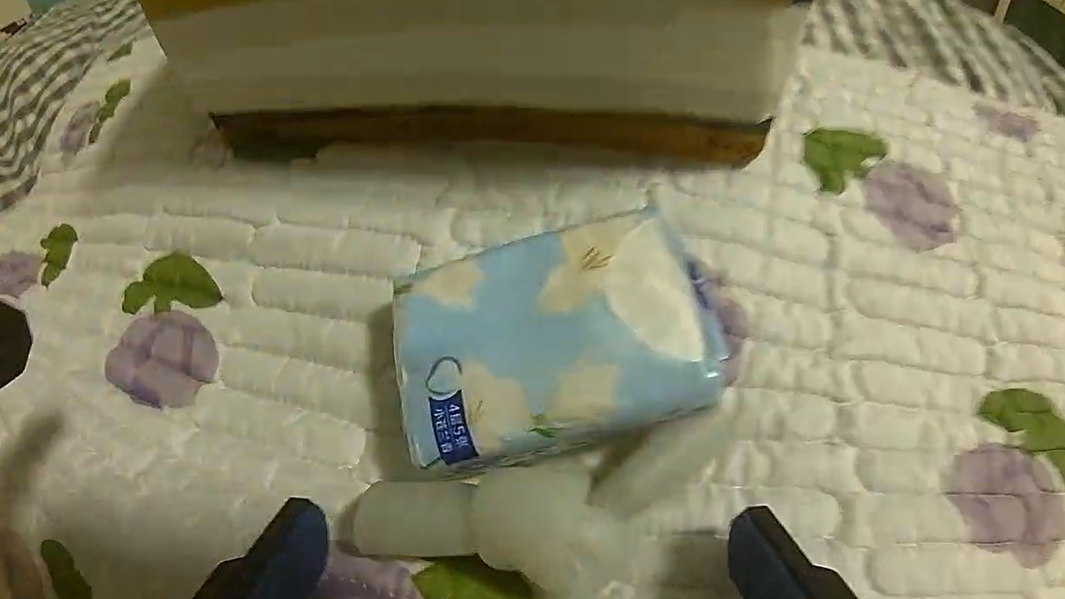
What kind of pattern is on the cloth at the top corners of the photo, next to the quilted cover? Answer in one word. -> Checkered
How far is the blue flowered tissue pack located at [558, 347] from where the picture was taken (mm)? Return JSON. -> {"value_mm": 115}
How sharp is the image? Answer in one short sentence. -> The image is somewhat soft and grainy.
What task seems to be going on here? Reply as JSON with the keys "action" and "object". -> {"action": "reaching to pick up", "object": "blue flowered pack"}
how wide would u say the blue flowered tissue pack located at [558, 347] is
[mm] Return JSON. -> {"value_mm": 71}
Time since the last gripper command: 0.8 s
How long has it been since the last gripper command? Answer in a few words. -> 0.8 seconds
